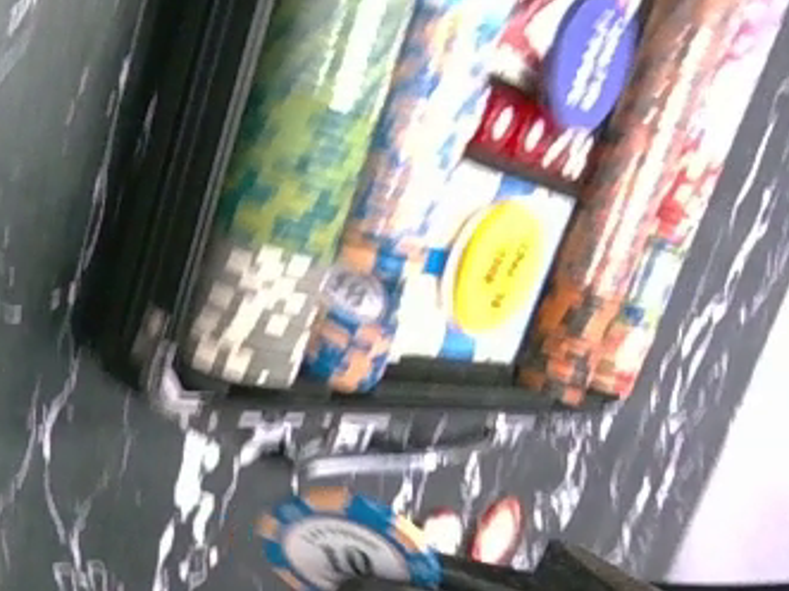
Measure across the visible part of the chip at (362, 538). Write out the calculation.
Real size: about 3.5 cm
Edge pixels: (265, 551), (419, 531)
Size in the image = sqrt((419 - 265)^2 + (551 - 531)^2) = 155 px
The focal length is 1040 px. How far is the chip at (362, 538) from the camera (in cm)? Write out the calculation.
Distance from the camera = focal length * real size / size in the image = 1040 * 3.5 / 155 = 23.5 cm
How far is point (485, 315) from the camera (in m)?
0.364
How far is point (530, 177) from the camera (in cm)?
37.6
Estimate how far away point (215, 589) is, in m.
0.381
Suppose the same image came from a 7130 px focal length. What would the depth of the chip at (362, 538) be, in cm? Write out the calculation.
Distance from the camera = focal length * real size / size in the image = 7130 * 3.5 / 155 = 161.0 cm
